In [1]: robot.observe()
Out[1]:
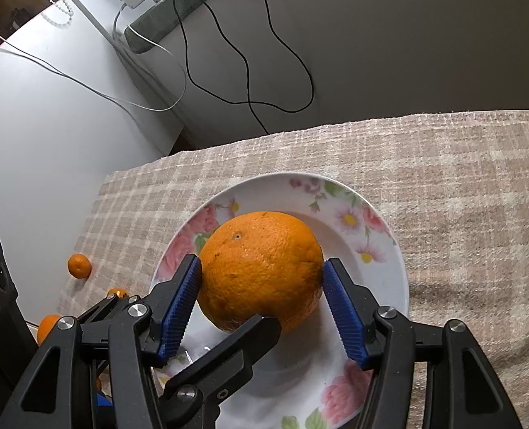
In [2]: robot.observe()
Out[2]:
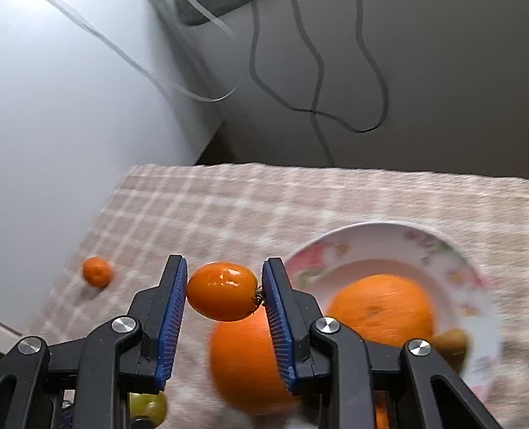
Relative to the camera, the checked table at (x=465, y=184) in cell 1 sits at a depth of 13.8 cm.
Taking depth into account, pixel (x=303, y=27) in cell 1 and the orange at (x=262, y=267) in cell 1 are 43.0 cm apart.
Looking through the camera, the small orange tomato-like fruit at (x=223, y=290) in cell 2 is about 12.1 cm away.
